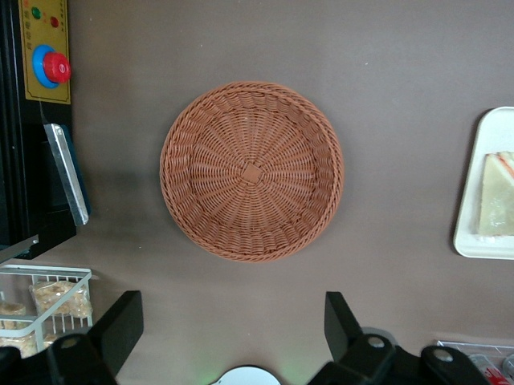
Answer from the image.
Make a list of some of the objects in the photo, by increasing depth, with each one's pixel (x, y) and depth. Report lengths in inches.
black toaster oven: [43, 201], 18.2 in
plastic-wrapped bread: [27, 346], 18.5 in
white rectangular plate: [495, 134], 20.4 in
round wicker basket: [252, 172], 21.2 in
plastic-wrapped bread: [46, 294], 22.6 in
white wire basket: [13, 277], 24.1 in

